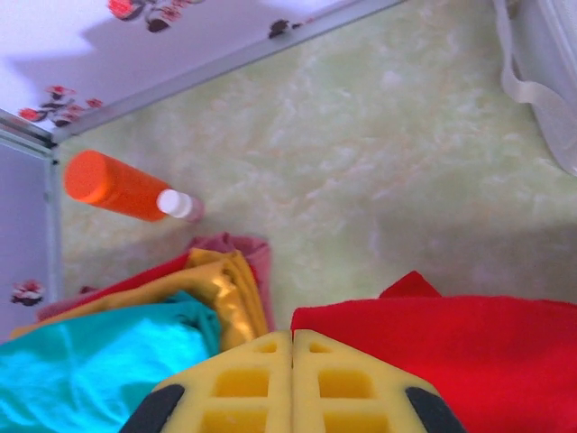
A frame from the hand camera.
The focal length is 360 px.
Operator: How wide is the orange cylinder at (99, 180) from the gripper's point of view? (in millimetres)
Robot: 48mm or so.
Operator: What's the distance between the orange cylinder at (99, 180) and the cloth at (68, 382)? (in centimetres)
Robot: About 17.9cm.
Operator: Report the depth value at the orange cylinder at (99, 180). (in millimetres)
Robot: About 328mm.
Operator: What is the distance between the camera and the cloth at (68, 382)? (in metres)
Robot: Its depth is about 0.303m.
